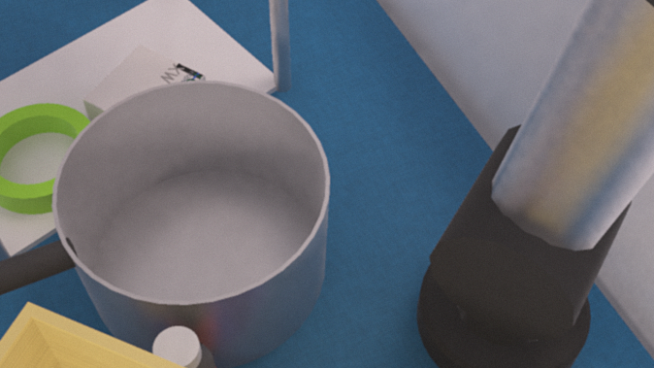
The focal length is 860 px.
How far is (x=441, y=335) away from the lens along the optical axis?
2.111ft

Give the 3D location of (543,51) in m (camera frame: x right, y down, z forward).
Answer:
(0.172, -0.105, 0.685)

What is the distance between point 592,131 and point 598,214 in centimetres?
7.3

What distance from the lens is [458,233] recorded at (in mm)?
537

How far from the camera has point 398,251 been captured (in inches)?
28.63

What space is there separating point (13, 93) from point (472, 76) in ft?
1.423

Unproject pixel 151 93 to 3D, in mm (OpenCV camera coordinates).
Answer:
(-138, -71, 680)

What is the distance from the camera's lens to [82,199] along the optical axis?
2.221 ft

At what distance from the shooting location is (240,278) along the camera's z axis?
70.7 cm

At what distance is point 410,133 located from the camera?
2.634 ft

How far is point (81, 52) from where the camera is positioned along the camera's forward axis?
852 mm

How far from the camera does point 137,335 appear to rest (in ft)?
2.063

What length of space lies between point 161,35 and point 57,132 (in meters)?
0.150

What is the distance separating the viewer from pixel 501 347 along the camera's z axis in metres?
0.638

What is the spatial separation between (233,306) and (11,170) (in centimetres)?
30.0

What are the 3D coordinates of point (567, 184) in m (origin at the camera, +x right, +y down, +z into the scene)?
(0.131, 0.000, 0.469)
